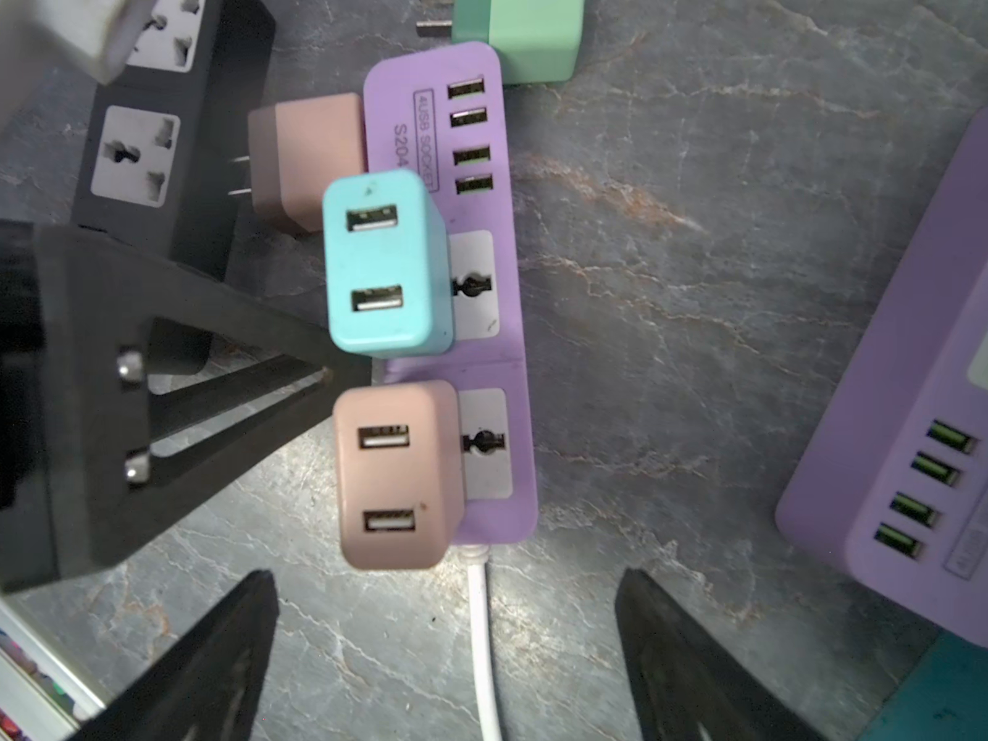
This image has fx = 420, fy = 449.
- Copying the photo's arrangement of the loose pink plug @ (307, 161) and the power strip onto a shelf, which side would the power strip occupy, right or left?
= right
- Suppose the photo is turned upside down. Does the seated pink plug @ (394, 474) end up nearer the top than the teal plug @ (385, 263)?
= yes
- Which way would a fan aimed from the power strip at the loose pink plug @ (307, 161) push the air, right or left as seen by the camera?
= left
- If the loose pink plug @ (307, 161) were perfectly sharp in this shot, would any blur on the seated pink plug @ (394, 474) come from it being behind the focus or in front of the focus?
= in front of the focus
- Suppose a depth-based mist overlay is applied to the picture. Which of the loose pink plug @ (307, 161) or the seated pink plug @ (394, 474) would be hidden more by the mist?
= the loose pink plug
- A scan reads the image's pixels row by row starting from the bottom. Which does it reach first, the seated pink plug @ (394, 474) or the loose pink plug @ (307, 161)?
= the seated pink plug
